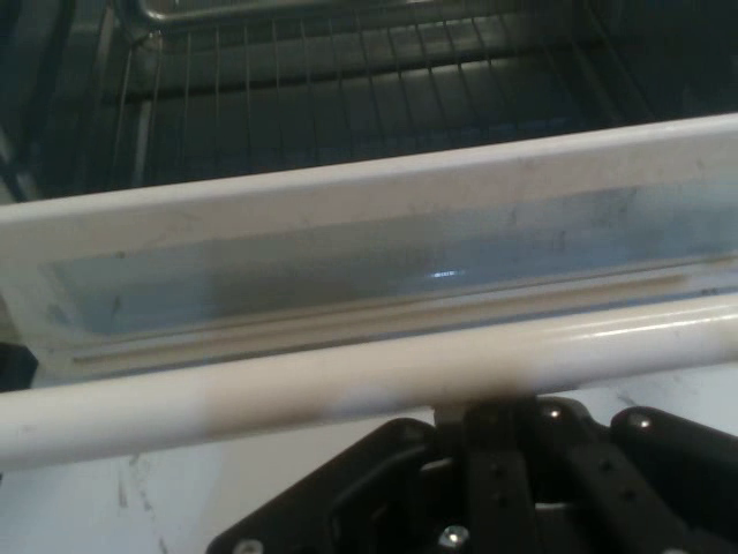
* **which farther point (x=487, y=37) or point (x=95, y=494):** point (x=487, y=37)
* **which farther point (x=364, y=104) or point (x=47, y=491):** point (x=364, y=104)
* **estimated depth of point (x=519, y=94) (centimeters):** 57.3
* **point (x=491, y=89) z-depth (centimeters):** 57.9
* **lens-to-point (x=275, y=139) distance (centimeters):** 55.8
* **estimated 3D distance, point (x=95, y=494) to point (x=487, y=37) (centimeters):** 48.1
